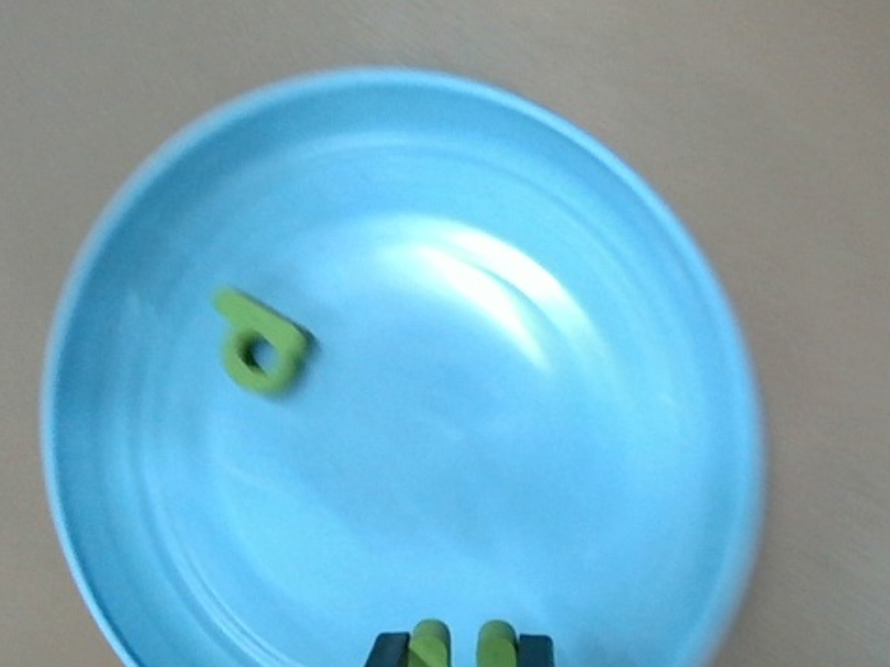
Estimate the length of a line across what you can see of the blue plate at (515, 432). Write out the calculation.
True span ≈ 19.7 cm
Edges: (44, 419), (754, 392)
Apparent span = √((754 − 44)² + (419 − 392)²) = 711 px
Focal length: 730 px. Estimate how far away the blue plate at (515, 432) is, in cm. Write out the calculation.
Depth = focal length × true span / apparent span = 730 × 19.7 / 711 = 20.2 cm
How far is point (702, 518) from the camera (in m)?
0.189
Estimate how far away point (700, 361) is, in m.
0.183
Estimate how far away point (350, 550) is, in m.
0.217
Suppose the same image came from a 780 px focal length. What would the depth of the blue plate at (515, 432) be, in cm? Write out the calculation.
Depth = focal length × true span / apparent span = 780 × 19.7 / 711 = 21.6 cm
